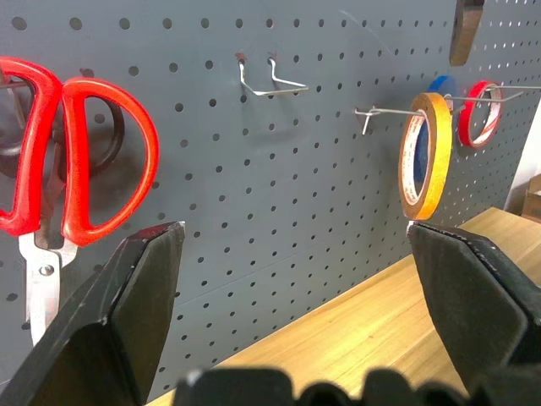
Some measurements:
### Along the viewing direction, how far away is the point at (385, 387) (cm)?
~4.8 cm

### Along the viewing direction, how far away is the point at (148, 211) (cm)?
~23.3 cm

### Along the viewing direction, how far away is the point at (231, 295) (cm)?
~31.0 cm

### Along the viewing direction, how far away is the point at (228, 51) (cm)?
~22.6 cm

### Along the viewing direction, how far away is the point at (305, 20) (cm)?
~25.2 cm

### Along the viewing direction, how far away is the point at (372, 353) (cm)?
~32.1 cm

